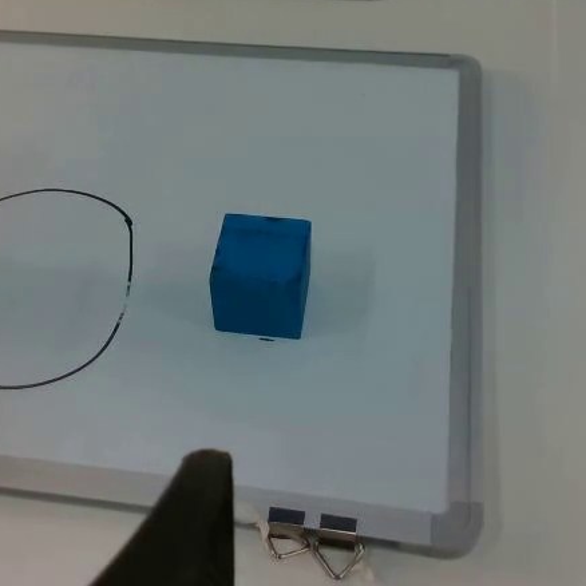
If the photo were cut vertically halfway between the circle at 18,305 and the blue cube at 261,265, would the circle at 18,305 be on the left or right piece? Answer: Left
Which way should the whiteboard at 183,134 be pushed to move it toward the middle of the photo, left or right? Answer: Right
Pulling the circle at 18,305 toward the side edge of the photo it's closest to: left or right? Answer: Left
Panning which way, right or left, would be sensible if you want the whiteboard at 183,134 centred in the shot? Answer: Left
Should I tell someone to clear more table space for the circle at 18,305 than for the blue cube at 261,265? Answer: Yes
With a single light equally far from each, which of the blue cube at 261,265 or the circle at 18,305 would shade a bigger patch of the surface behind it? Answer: The circle
